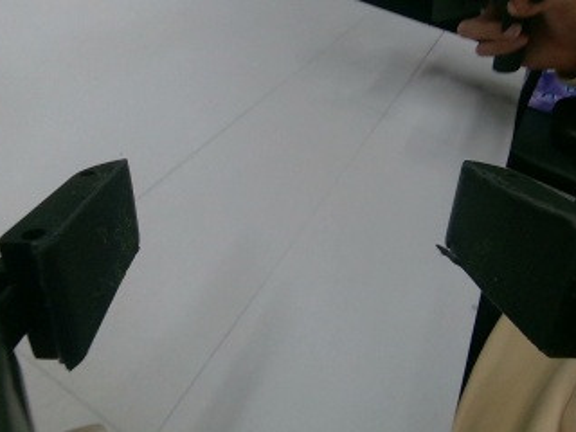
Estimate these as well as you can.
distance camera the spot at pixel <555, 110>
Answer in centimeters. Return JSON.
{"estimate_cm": 39.8}
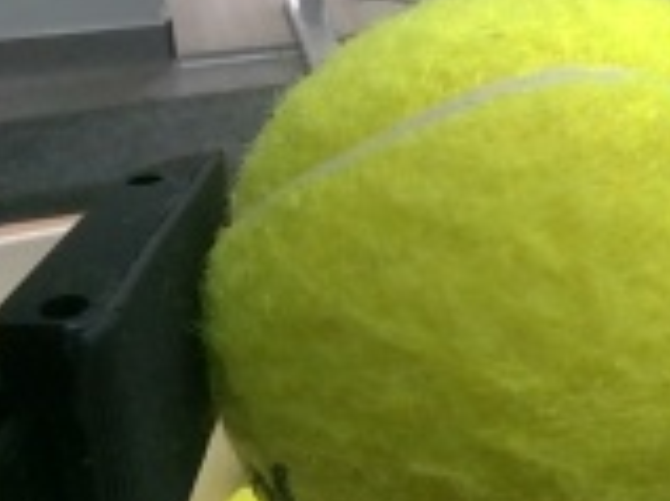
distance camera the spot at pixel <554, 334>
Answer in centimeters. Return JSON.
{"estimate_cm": 6.9}
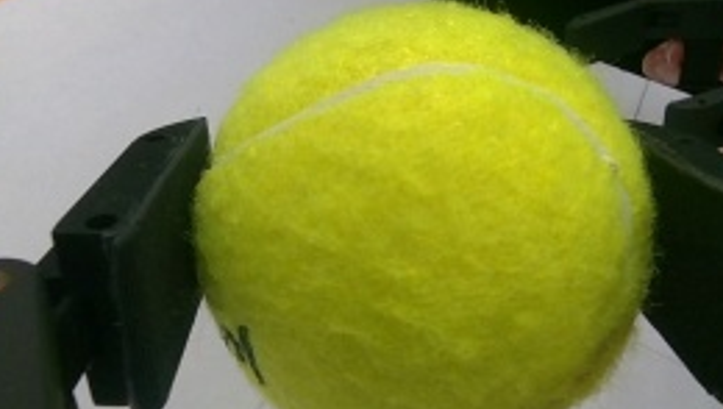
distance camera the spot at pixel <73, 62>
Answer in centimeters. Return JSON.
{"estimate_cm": 36.1}
